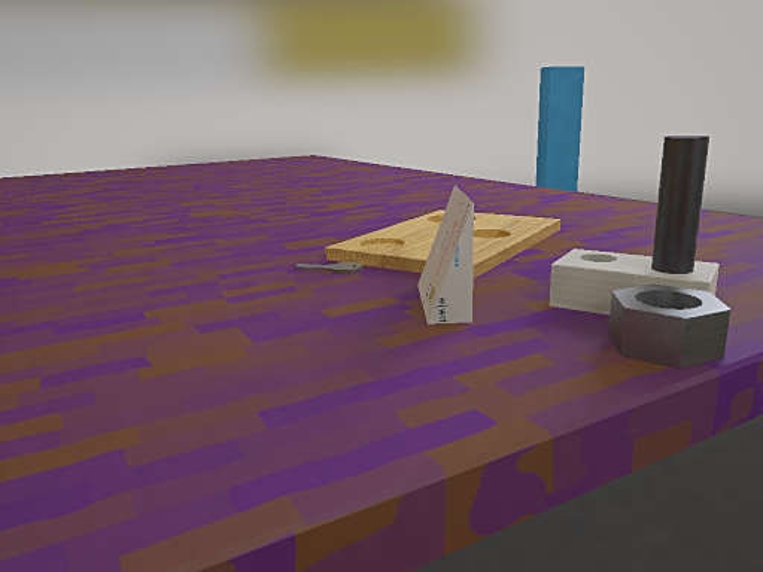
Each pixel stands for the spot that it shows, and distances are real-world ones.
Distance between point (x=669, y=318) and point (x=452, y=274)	0.09 meters
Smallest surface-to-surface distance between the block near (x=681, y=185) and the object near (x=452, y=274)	0.04 meters
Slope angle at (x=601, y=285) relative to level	90 degrees
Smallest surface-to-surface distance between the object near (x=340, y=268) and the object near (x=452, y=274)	0.05 meters
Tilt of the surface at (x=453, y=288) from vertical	0 degrees
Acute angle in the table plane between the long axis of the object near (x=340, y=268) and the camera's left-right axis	15 degrees
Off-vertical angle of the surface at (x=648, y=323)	0 degrees
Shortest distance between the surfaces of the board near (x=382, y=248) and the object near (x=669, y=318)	0.10 meters
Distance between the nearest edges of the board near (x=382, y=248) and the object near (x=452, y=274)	0.01 meters
